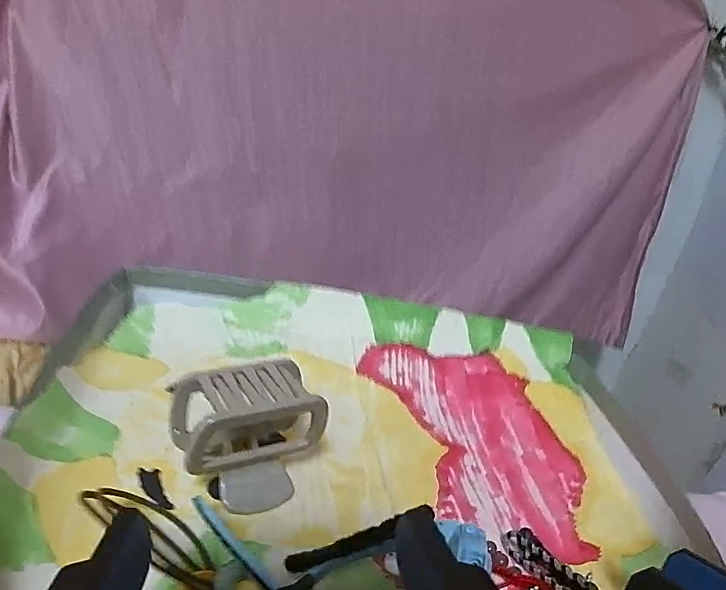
<question>Tell me if the spot at pixel 231,451 is beyond 30 cm from the camera.</question>
<answer>Nope</answer>
<question>Need depth of the blue strap located at 250,561 from the camera. Tell me briefly.</question>
<answer>Roughly 14.7 cm from the viewpoint.</answer>
<question>Verify: the shallow grey tray located at 83,332 has smaller depth from the camera than the pink curtain located at 283,68.</question>
<answer>Yep</answer>
